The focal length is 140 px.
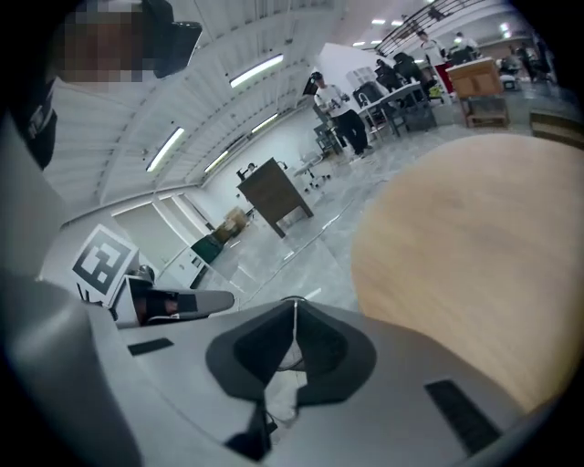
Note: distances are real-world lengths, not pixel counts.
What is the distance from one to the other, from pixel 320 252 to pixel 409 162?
130.4 centimetres

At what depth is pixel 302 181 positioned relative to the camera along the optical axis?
8.928 feet

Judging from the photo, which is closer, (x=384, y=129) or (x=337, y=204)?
(x=337, y=204)

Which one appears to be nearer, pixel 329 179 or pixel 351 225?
pixel 351 225

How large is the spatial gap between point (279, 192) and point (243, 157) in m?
4.689

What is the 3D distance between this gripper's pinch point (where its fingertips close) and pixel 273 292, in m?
0.922

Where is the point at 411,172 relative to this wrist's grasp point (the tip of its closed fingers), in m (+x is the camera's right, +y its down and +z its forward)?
(0.239, -0.176, 0.108)

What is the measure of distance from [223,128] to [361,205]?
4742mm

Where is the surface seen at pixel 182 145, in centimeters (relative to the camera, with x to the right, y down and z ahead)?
(-287.3, -228.8, 260.2)

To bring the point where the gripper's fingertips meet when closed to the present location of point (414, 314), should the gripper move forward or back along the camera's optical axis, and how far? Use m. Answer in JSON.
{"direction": "back", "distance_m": 0.023}

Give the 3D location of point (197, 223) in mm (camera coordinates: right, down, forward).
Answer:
(-3414, -371, 4261)

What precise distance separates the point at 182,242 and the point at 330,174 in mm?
4244

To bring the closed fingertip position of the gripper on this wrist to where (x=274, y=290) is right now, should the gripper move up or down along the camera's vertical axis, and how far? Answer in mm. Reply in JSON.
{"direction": "down", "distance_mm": 353}

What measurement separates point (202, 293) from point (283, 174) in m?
1.332

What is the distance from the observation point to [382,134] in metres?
2.448

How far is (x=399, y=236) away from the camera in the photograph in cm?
14.8

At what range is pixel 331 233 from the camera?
105.1 cm

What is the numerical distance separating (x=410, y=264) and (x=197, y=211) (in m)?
5.968

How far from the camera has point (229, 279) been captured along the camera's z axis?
1.628 m

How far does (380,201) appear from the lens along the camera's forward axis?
0.221 metres

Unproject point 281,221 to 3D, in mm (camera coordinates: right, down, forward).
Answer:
(-206, -204, 2108)

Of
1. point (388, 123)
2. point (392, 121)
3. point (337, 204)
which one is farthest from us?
point (388, 123)

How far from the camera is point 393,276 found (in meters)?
0.120

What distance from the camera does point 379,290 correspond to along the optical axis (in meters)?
0.121

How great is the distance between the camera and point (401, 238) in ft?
0.475

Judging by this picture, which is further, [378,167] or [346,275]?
[378,167]

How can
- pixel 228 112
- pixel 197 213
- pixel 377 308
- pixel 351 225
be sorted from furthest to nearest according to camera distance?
1. pixel 197 213
2. pixel 228 112
3. pixel 351 225
4. pixel 377 308
